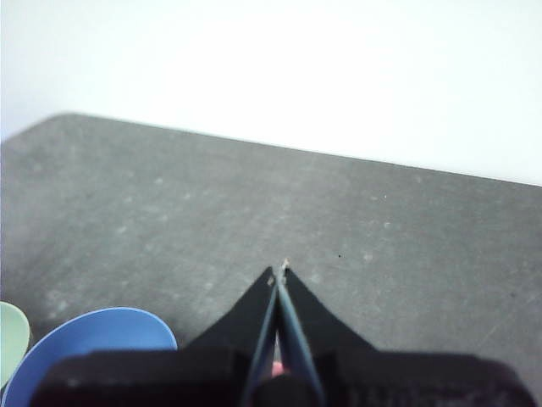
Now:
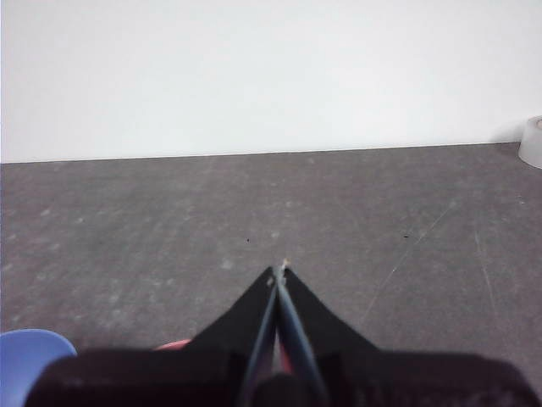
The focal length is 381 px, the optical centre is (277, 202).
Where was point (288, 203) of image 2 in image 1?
[386, 224]
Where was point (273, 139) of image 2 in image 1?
[381, 147]
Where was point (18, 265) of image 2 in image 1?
[131, 230]
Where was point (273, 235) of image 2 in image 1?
[365, 257]
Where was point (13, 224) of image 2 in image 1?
[131, 187]
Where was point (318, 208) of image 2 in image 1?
[418, 237]
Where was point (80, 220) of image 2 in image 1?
[187, 196]
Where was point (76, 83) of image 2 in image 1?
[204, 62]
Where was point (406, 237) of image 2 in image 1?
[512, 296]
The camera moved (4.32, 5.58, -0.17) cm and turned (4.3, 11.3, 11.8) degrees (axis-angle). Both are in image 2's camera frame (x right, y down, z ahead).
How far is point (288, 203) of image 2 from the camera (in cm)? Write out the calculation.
Match in image 1: (386, 224)
Lens distortion: small
Without the rotation = (386, 224) rotated by (-4.3, -11.3, -11.8) degrees = (314, 237)
Disparity in y = 237 - 203 = 34 px
Pixels from centre = 237 - 202 = 35 px
Depth = (focal length * move down - pixels from centre * move ahead) / disparity = (381 * 5.58 - 35 * (-0.17)) / 34 = (2125.98 - (-5.95)) / 34 = 2131.93 / 34 = 62.7 cm
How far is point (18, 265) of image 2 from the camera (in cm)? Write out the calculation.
Match in image 1: (131, 230)
Lens distortion: small
Without the rotation = (131, 230) rotated by (-4.3, -11.3, -11.8) degrees = (48, 304)
Disparity in y = 304 - 265 = 39 px
Pixels from centre = 304 - 202 = 102 px
Depth = (focal length * move down - pixels from centre * move ahead) / disparity = (381 * 5.58 - 102 * (-0.17)) / 39 = (2125.98 - (-17.34)) / 39 = 2143.32 / 39 = 55.0 cm
